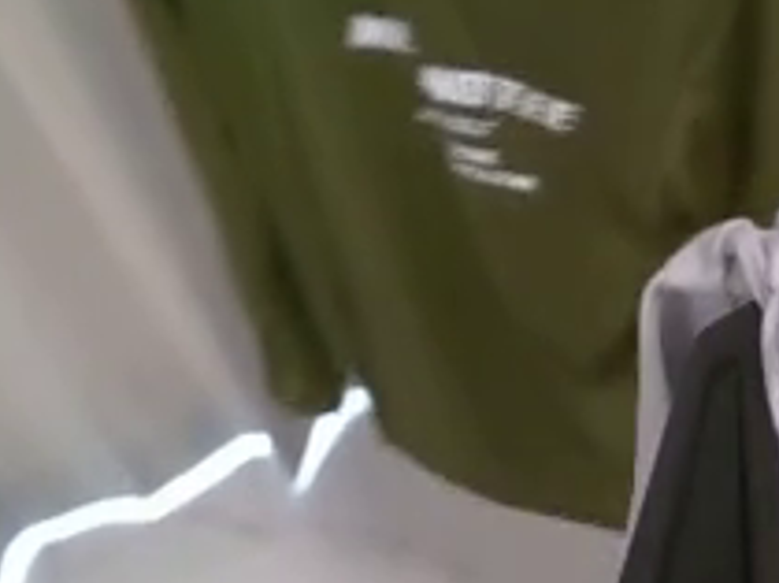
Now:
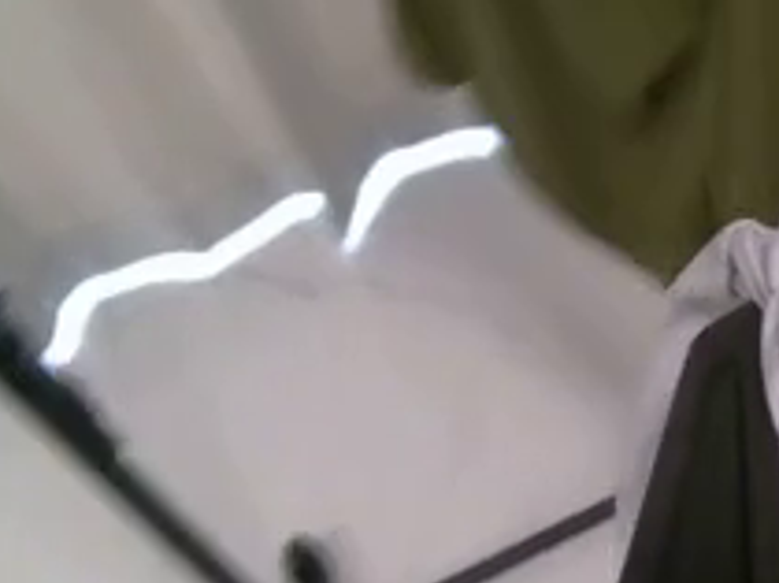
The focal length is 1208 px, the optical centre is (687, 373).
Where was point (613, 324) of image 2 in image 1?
[567, 562]
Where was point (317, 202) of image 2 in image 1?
[265, 443]
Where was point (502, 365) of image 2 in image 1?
out of view
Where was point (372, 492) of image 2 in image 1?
out of view
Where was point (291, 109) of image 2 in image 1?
[243, 354]
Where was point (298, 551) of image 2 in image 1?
out of view
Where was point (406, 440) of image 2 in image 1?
out of view
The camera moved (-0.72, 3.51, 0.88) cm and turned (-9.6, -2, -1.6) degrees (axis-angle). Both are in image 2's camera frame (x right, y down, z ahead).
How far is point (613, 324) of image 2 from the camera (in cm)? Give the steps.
Match in image 1: (567, 562)
Lens distortion: small
Corrected for the turn = (567, 562) rotated by (9.6, 2, 1.6) degrees = (608, 355)
Disparity in y = 355 - 324 = 31 px
Pixels from centre = 355 - 373 = -18 px
Depth = (focal length * move down - pixels from centre * move ahead) / disparity = (1208 * 3.51 - (-18) * 0.88) / 31 = (4240.08 - (-15.84)) / 31 = 4255.92 / 31 = 137.3 cm
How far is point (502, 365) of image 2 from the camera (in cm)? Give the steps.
Match in image 1: out of view, so can't triangulate
Estimated depth ≈ 137.1 cm
